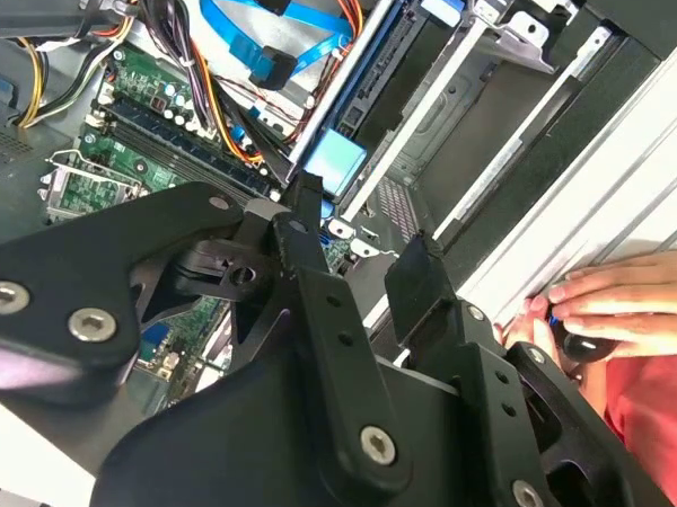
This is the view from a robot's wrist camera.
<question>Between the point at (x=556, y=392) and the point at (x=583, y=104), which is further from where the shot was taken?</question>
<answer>It would be the point at (x=583, y=104).</answer>
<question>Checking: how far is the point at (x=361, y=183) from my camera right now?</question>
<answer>I'd estimate 9 in.</answer>
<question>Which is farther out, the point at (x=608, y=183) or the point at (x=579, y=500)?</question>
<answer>Farther: the point at (x=608, y=183)</answer>
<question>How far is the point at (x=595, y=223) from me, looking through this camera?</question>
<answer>16 in.</answer>
